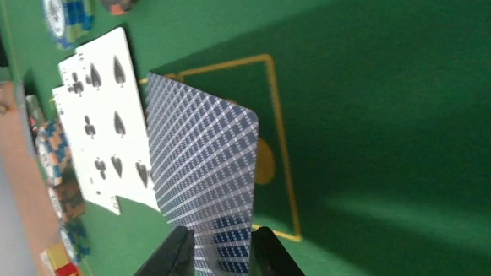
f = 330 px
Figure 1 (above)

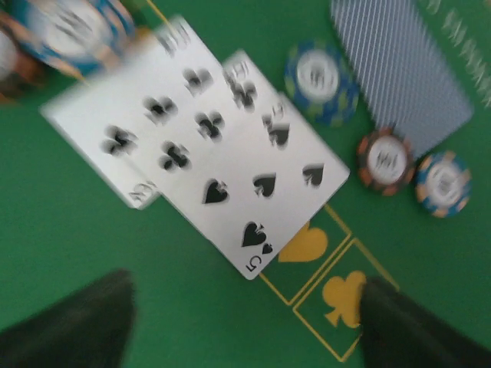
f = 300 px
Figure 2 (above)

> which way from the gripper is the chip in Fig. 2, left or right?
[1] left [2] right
2
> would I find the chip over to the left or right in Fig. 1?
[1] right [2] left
2
